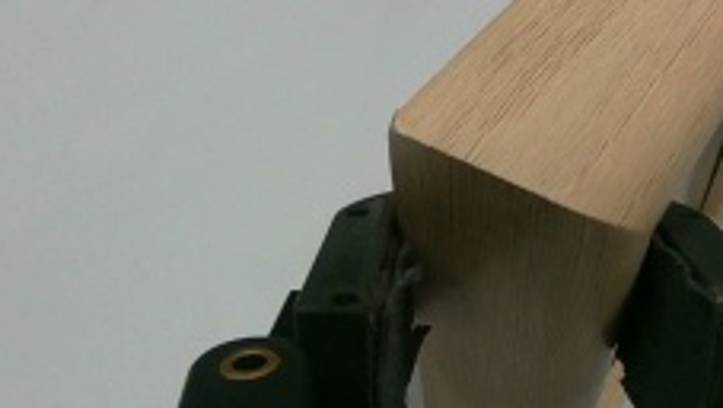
sensor-to-spot at pixel [253, 211] distance: 23 cm
depth reading for the spot at pixel [399, 221]: 9 cm
the spot at pixel [46, 199] vs the spot at pixel [527, 339] nearer: the spot at pixel [527, 339]
farther from viewpoint the spot at pixel [23, 157] vs the spot at pixel [402, 352]: the spot at pixel [23, 157]
